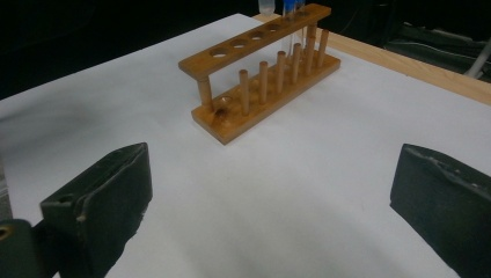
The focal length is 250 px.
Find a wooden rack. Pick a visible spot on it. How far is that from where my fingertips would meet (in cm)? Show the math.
Where the fingertips would meet: at (265, 153), depth ≈ 11.2 cm
Wooden rack: at (229, 112), depth ≈ 31.8 cm
Forward = object depth - fingertip depth = 31.8 - 11.2 = 20.6 cm
Right of the fingertips ≈ -2.8 cm
Down from the fingertips ≈ -3.9 cm
Distance = √(forward² + right² + down²) = √(20.6² + (-2.8)² + (-3.9)²) = 21.2 cm
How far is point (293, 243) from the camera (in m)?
0.213
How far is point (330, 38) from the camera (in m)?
0.520
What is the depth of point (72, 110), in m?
0.368
